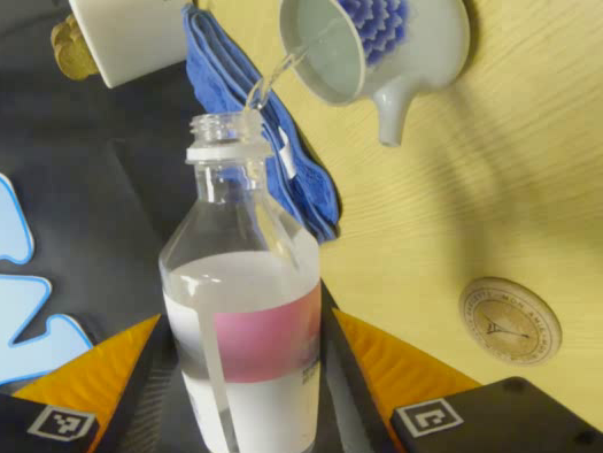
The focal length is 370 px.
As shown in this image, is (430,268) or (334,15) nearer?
(334,15)

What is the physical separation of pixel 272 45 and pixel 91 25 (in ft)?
0.849

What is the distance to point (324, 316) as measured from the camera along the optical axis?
144mm

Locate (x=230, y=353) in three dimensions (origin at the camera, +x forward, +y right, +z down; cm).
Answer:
(11.7, -2.2, 5.0)

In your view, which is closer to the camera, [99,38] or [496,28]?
[496,28]

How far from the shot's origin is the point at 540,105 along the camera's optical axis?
14.6cm

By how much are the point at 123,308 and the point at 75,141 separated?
308 millimetres

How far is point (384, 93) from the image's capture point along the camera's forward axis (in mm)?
155

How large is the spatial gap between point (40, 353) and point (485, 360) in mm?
574

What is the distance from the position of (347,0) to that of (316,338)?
15.1 centimetres

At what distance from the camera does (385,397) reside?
9.0 cm

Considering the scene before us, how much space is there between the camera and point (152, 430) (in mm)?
90

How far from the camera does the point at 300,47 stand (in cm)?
16.3

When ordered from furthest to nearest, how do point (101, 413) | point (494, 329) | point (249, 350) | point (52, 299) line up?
point (52, 299), point (494, 329), point (249, 350), point (101, 413)

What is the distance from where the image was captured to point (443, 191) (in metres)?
0.252

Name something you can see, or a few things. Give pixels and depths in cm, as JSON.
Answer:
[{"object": "tilted bottle", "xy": [245, 317], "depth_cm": 11.3}, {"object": "teapot", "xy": [373, 30], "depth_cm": 12.8}]

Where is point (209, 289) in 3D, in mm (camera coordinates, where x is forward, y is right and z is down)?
(112, -28, 23)

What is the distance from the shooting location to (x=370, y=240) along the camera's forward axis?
1.310ft
